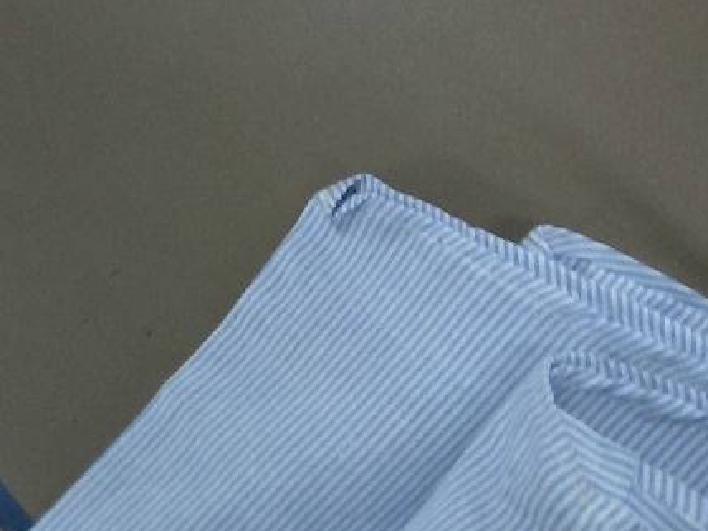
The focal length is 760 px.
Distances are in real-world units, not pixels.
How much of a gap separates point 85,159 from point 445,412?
133 millimetres

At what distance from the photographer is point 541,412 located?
18.2 cm

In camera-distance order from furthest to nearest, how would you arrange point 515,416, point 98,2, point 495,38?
point 98,2, point 495,38, point 515,416

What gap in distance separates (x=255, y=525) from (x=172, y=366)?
0.052 metres

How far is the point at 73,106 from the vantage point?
23.8 centimetres

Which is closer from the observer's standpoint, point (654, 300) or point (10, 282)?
point (654, 300)

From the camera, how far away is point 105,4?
0.235 meters

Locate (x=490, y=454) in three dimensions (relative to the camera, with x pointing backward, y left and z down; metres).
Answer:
(-0.188, -0.033, 0.046)

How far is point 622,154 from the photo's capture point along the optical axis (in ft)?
0.671

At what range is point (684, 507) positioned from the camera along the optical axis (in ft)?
0.548

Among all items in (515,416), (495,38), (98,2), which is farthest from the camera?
(98,2)

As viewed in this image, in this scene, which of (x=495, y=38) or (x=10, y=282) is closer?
(x=495, y=38)

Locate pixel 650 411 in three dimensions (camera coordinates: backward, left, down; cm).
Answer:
(-20.1, -7.8, 3.8)

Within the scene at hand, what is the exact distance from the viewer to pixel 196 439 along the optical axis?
0.747ft

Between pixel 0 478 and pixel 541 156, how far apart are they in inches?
7.59

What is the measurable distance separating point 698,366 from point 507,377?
0.049 m

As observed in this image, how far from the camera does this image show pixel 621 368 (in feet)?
0.663

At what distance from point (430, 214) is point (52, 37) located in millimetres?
133

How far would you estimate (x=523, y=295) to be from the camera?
8.07 inches

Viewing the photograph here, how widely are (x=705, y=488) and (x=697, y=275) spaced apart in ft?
0.181

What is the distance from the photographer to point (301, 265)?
0.221 metres

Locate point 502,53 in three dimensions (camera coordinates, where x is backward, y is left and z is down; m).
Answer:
(-0.211, -0.041, -0.059)

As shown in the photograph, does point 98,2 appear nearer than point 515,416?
No
